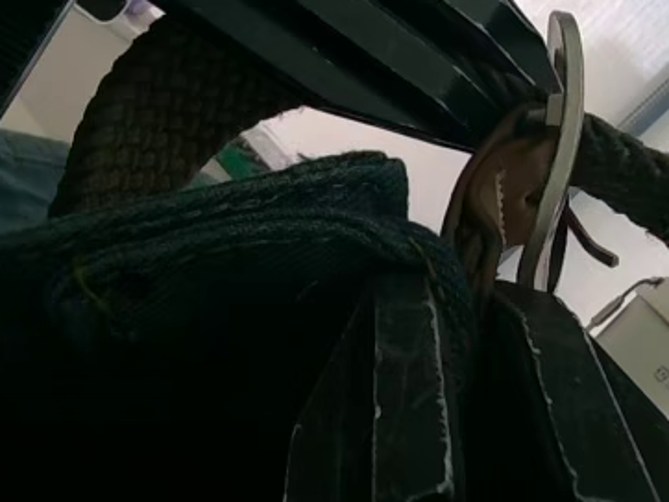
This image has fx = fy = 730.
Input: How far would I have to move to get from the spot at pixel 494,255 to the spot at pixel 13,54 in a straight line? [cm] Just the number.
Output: 8.6
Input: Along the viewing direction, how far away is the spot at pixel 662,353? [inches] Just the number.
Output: 19.1
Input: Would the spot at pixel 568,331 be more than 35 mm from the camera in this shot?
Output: yes
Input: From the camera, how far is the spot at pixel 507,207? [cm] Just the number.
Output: 10.1
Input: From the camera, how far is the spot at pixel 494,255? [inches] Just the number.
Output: 3.6
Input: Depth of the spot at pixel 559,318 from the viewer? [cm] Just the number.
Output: 7.8
